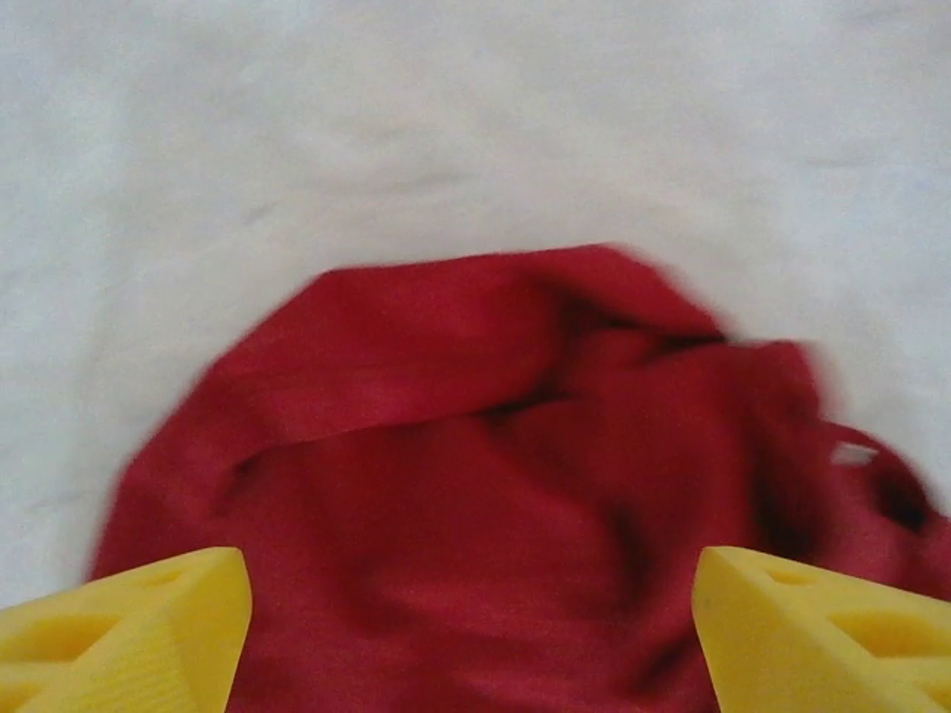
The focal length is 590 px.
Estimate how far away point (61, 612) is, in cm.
7.0
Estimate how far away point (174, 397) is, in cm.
21.5
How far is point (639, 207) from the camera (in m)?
0.271
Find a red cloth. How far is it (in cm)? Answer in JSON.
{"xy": [470, 464], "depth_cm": 21.8}
